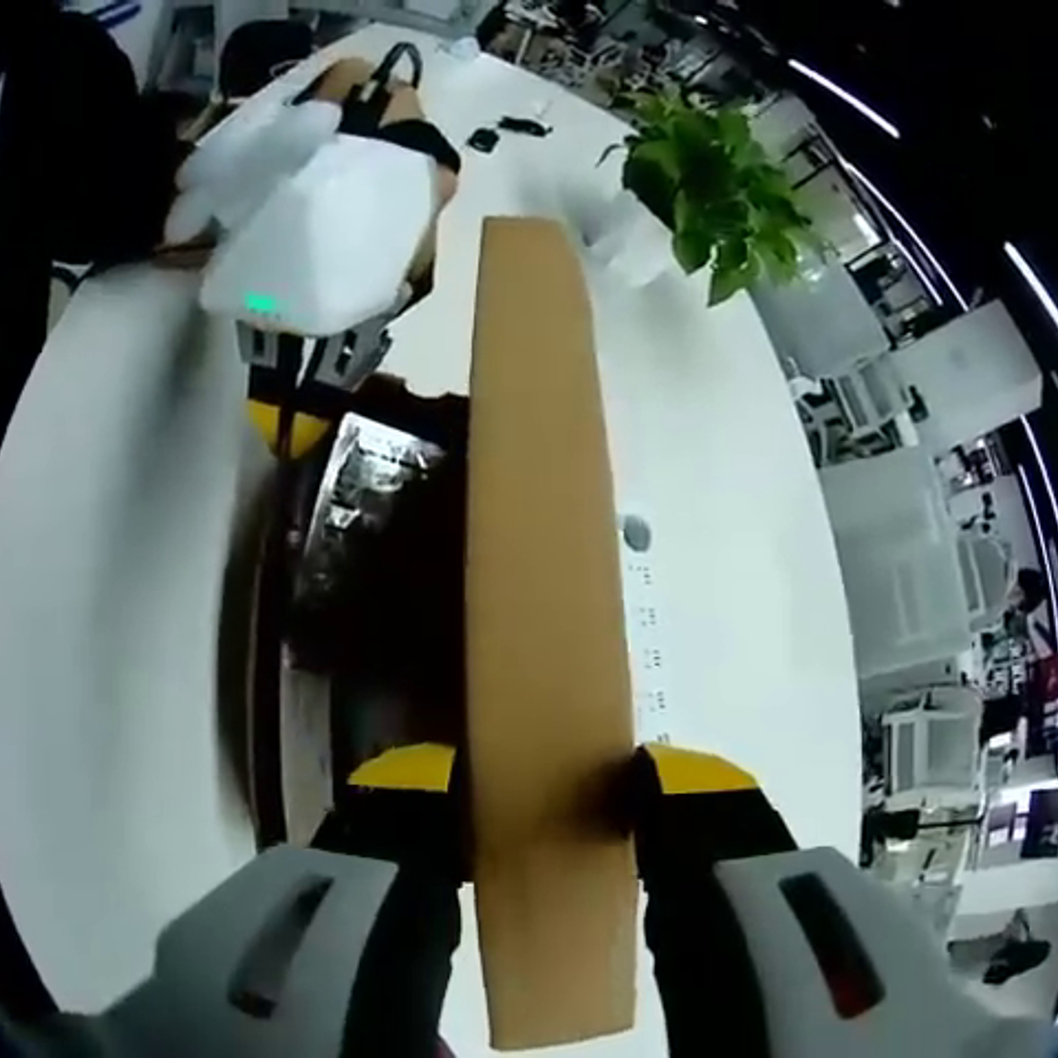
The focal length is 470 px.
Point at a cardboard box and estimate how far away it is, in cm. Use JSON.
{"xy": [547, 651], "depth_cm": 11.0}
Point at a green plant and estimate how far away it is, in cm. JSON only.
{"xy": [699, 170], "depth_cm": 42.6}
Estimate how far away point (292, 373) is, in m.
0.206
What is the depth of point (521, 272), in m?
0.156
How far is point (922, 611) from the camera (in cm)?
67.0
